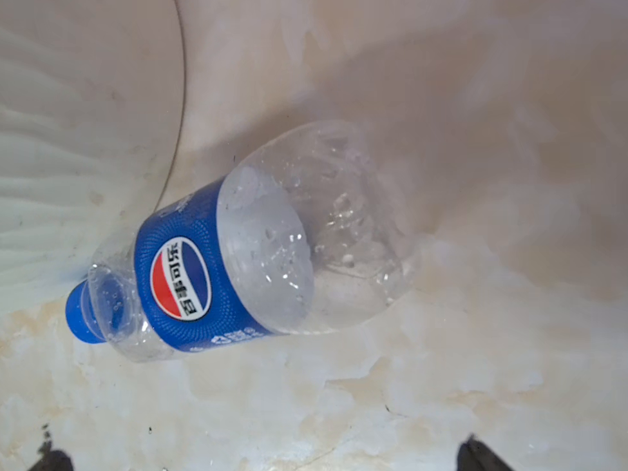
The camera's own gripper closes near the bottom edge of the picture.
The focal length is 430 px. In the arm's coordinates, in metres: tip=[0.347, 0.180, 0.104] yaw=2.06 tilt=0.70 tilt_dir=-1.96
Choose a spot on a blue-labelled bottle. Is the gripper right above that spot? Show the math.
Blue-labelled bottle: at (279, 252)
Going straight down, the gripper lands at: (365, 365)
Error right in the picture ≈ -0.011 m
Error up in the picture ≈ 0.043 m
Picture right, in the arm's axes = (cos(yaw), sin(yaw)) = (cos(2.06), sin(2.06)) = (-0.470, 0.883)
Picture up, in the arm's axes = (-sin(yaw), cos(yaw)) = (-0.883, -0.470)
Move = error right × picture right + error up × picture up = -0.011 × (-0.470, 0.883) + 0.043 × (-0.883, -0.470) = (-0.033, -0.030) m
Goal = tip + move = (0.347, 0.180) + (-0.033, -0.030) = (0.314, 0.150) m
Distance to move = √((-0.033)² + (-0.030)²) = 0.045 m
Lined up (within 0.02 m)? 0.045 ≥ 0.02, so no
